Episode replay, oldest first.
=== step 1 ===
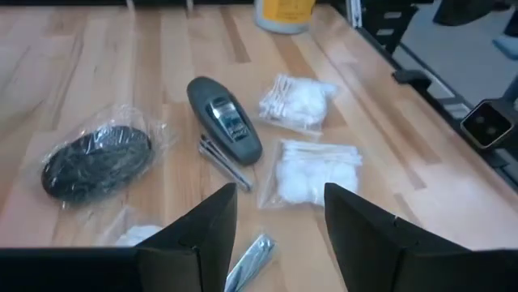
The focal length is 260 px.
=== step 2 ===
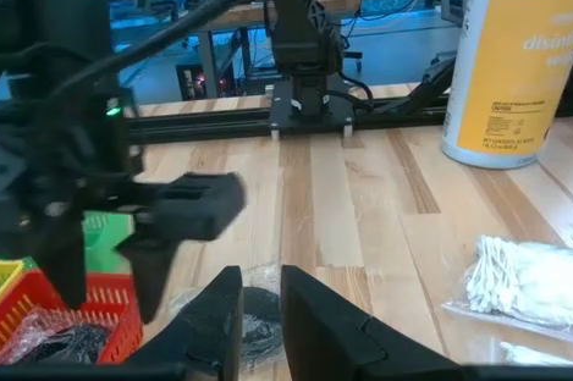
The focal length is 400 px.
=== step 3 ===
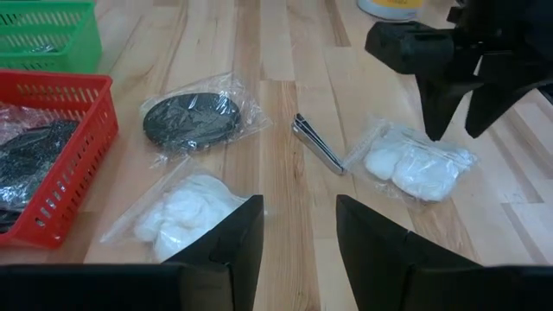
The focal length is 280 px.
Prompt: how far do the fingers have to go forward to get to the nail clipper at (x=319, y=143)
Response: It's 16.7 cm.

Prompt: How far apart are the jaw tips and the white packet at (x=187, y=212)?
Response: Looks like 12.9 cm.

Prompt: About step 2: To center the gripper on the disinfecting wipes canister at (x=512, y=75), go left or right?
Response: That's right.

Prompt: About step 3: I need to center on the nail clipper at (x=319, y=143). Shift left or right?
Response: Right, I think.

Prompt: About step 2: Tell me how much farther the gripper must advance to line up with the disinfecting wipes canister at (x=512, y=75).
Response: 32.6 cm or so.

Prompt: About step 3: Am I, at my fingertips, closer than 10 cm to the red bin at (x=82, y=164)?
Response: no

